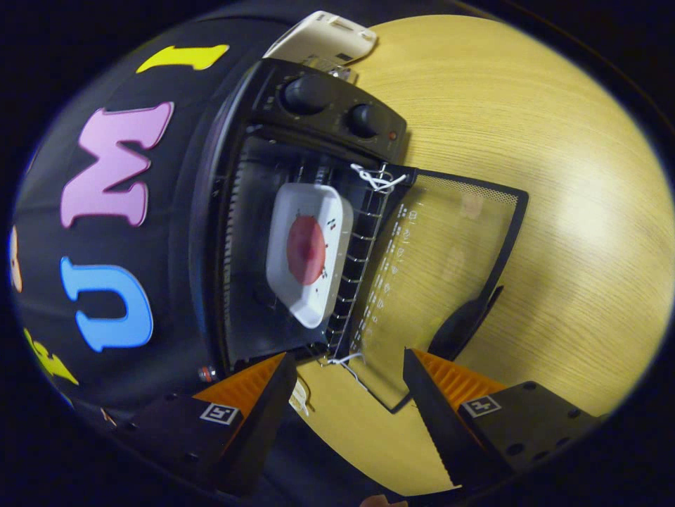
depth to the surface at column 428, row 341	0.199 metres
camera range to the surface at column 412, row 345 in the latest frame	0.212 metres
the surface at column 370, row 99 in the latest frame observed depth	0.152 metres
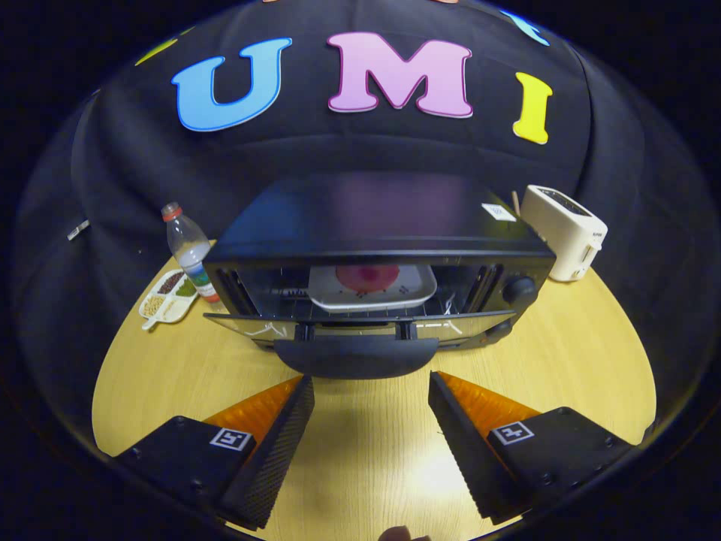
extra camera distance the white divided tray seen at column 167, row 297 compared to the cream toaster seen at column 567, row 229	0.053 metres
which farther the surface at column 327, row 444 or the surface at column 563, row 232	the surface at column 563, row 232
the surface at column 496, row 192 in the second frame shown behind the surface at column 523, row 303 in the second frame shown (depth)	0.470 metres
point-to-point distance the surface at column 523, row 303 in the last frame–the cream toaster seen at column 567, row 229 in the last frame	0.312 metres
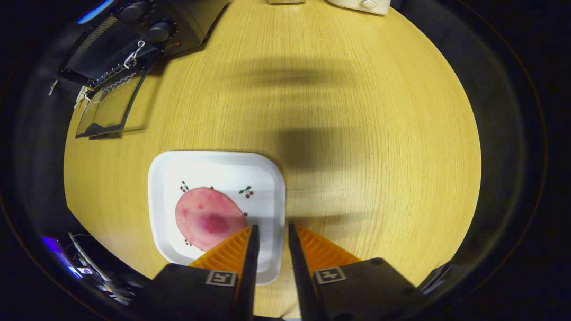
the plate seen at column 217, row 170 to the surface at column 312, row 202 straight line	0.100 metres
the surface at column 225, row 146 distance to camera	0.169 metres
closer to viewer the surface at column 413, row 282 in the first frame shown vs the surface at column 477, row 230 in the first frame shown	the surface at column 477, row 230 in the first frame shown
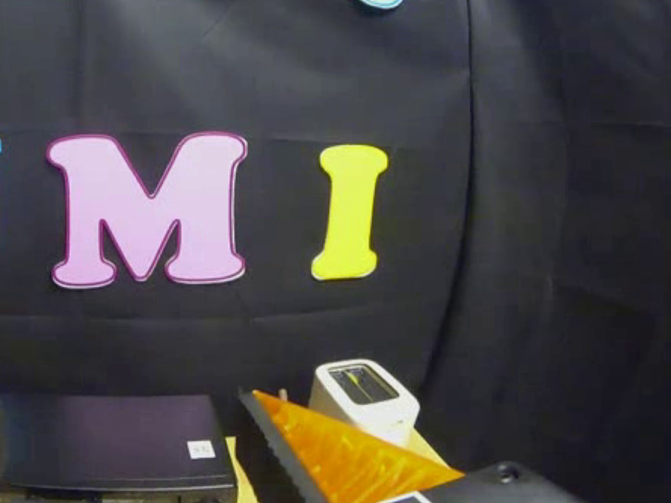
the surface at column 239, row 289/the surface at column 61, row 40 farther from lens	the surface at column 239, row 289
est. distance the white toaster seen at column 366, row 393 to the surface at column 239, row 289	0.344 metres
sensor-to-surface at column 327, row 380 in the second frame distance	0.265 metres
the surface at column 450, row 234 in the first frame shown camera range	0.194 metres
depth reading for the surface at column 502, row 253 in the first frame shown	0.156 metres
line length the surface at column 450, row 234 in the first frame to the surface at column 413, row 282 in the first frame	0.066 metres
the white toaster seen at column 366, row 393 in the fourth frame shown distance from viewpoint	0.843 metres
